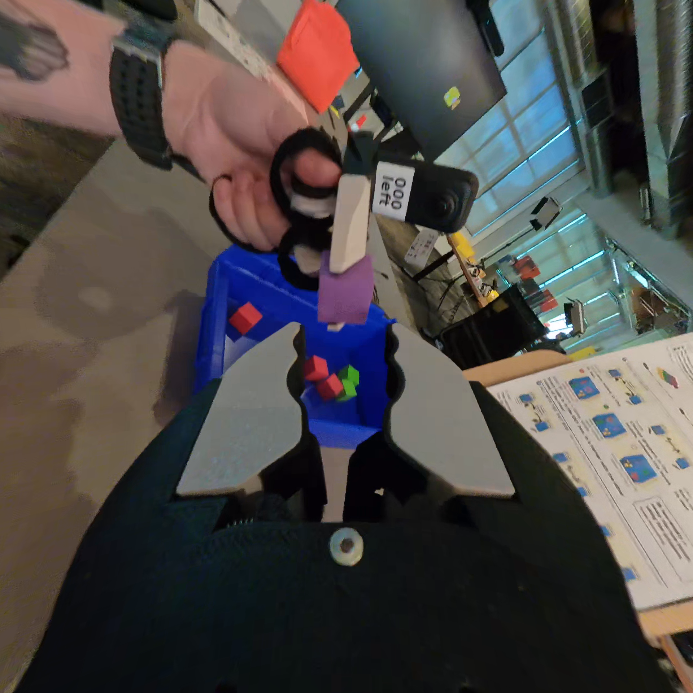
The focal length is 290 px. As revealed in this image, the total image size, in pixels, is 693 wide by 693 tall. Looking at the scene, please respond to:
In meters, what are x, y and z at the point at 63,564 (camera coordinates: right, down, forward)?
(-0.178, 0.137, 0.183)

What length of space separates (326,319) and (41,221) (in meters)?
1.319

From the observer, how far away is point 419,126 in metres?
3.166

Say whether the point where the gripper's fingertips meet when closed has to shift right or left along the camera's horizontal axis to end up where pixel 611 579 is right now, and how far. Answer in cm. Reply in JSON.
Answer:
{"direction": "right", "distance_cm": 4.6}

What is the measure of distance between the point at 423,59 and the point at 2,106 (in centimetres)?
371.1

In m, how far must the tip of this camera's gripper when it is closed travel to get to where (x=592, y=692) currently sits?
0.124

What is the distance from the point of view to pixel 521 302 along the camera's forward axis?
6.390ft

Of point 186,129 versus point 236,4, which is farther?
point 236,4

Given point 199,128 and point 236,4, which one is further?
point 236,4

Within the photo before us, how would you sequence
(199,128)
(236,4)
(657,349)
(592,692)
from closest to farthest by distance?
1. (592,692)
2. (199,128)
3. (657,349)
4. (236,4)

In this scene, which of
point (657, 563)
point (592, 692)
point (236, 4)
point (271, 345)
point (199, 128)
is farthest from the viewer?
point (236, 4)

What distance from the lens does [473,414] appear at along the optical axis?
0.266 ft

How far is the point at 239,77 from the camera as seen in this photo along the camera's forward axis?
176 mm

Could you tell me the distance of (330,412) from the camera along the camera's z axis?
0.427 metres

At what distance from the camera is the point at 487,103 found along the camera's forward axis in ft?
10.064

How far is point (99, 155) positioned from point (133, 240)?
1378mm

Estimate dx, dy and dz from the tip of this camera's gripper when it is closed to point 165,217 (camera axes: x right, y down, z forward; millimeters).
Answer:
(-235, -159, 233)

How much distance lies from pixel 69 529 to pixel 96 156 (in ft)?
5.284

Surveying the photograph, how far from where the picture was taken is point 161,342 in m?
0.296

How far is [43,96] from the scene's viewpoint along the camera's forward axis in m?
0.191

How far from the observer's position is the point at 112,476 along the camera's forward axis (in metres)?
0.220

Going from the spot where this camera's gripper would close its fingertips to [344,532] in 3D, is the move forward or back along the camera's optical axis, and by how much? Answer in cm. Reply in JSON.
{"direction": "back", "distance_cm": 9.3}

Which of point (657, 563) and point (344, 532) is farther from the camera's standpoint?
point (657, 563)

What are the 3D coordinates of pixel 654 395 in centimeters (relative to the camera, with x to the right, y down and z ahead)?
(45.4, 7.2, 42.8)

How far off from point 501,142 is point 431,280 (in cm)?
269.7

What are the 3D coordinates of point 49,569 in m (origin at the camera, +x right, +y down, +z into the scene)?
(-0.182, 0.137, 0.178)

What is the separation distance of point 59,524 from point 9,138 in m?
1.494
